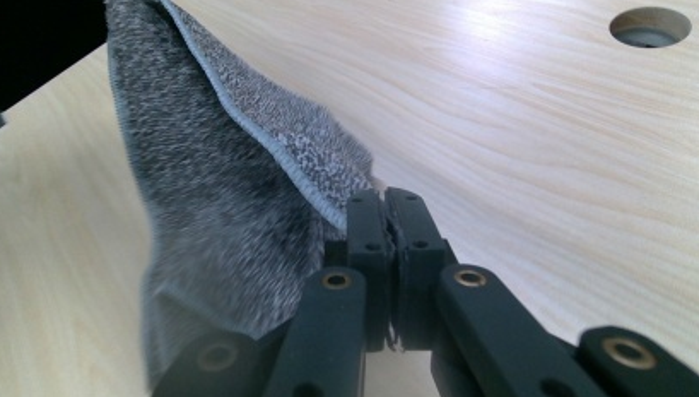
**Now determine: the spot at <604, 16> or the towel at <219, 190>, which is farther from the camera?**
spot at <604, 16>

